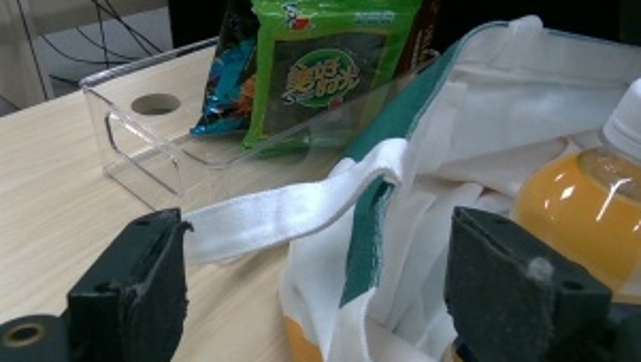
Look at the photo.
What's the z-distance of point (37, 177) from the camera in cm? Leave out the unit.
35.2
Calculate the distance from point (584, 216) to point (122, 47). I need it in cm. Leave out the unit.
216.7
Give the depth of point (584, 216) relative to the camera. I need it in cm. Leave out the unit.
15.2
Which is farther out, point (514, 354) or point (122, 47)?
point (122, 47)
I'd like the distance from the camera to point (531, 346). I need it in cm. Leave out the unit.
7.5
